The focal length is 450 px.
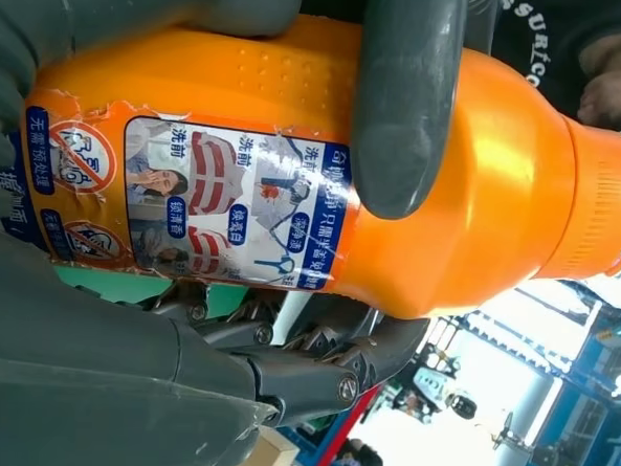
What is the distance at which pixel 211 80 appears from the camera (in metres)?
0.123

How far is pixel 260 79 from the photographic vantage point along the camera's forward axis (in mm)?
124

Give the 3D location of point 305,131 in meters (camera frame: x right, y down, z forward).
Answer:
(-0.001, -0.028, 0.126)

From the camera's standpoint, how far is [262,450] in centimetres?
87.9

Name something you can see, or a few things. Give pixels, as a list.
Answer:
- orange bottle (313,170)

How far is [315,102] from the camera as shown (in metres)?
0.126

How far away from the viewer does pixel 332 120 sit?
126 mm

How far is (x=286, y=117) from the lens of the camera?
0.411ft

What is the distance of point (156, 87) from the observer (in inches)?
4.79

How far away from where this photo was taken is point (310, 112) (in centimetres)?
12.6
